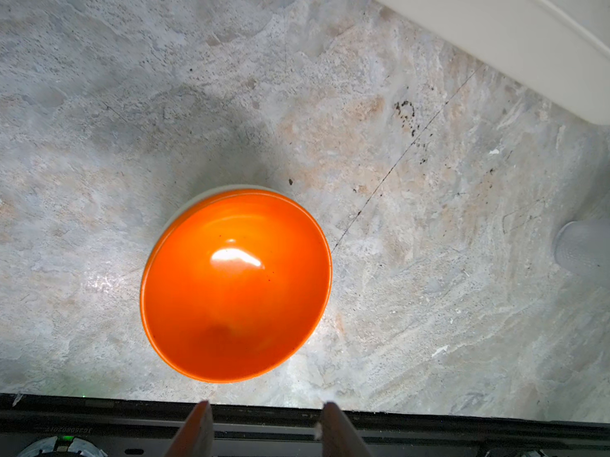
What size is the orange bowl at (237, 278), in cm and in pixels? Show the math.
Actual span: about 11.0 cm
Edge pixels: (181, 373), (289, 199)
Span in the image = sqrt((289 - 181)^2 + (373 - 199)^2) = 205 px
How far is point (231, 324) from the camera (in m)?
0.186
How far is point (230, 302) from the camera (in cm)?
18.5
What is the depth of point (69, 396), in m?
0.232
